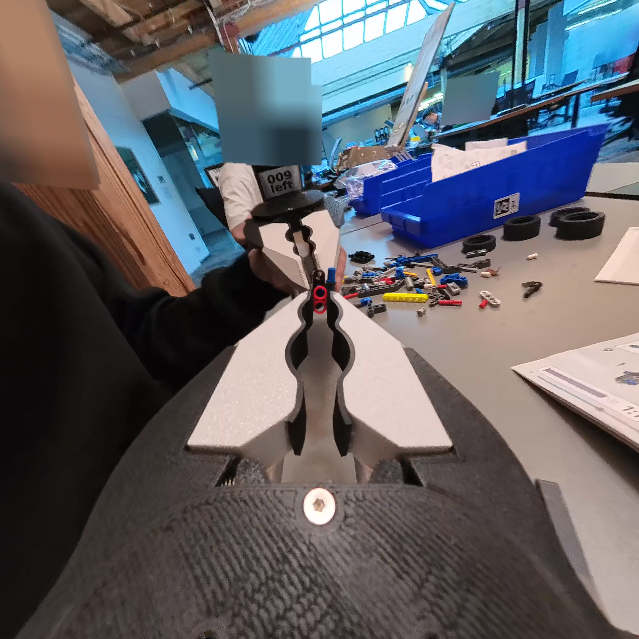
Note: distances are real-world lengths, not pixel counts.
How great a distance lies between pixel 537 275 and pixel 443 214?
0.18 m

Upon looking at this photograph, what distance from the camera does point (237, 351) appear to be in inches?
3.62

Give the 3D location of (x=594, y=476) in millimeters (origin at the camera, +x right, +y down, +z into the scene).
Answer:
(140, 80, 137)

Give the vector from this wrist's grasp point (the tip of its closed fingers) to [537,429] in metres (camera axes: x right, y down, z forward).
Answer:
(0.133, 0.082, 0.011)

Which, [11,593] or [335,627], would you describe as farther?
[11,593]

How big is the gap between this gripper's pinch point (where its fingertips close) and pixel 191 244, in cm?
525.9

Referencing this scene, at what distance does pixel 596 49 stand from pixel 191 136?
259.58 inches

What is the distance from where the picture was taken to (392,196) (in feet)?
1.95

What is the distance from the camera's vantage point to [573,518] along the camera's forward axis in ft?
0.41

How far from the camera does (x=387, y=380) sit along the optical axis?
8.1 centimetres

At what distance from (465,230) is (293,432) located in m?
0.49

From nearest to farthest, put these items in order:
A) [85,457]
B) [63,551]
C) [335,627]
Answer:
[335,627] < [63,551] < [85,457]

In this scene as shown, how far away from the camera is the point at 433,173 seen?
0.56 metres

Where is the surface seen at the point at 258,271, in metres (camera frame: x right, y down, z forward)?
(-0.064, -0.051, 0.284)

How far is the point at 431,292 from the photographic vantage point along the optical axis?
335 millimetres

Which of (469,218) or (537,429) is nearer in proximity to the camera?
(537,429)

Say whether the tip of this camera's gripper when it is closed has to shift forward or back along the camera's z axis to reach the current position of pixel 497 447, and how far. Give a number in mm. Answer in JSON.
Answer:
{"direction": "back", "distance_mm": 89}

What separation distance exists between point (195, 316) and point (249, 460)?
1.037ft

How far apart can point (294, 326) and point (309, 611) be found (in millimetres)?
78

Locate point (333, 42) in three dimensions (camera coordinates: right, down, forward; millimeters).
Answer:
(262, -5027, 4859)

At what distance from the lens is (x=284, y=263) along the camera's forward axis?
7.43 inches

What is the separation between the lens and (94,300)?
259 millimetres

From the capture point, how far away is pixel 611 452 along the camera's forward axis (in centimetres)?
14.3

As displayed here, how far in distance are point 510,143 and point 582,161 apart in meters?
0.20

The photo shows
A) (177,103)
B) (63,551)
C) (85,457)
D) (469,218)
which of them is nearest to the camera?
(63,551)

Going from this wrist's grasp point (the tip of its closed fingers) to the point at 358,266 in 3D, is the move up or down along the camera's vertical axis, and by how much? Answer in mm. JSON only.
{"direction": "up", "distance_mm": 82}

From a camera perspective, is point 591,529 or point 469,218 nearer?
point 591,529
